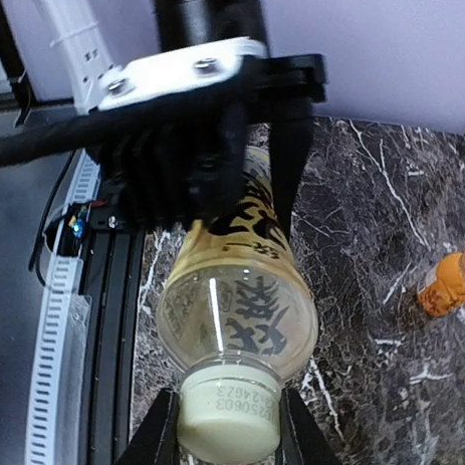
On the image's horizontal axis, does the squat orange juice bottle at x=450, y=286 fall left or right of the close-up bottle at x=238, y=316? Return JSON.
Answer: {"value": "right"}
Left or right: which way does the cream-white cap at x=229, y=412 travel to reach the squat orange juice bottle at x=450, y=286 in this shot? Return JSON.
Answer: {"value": "right"}
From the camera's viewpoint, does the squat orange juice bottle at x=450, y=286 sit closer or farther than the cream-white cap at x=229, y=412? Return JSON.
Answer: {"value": "farther"}
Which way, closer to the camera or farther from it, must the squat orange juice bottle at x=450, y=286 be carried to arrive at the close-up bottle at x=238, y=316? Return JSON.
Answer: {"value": "closer"}
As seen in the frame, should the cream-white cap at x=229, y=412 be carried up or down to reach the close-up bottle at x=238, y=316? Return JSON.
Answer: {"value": "up"}
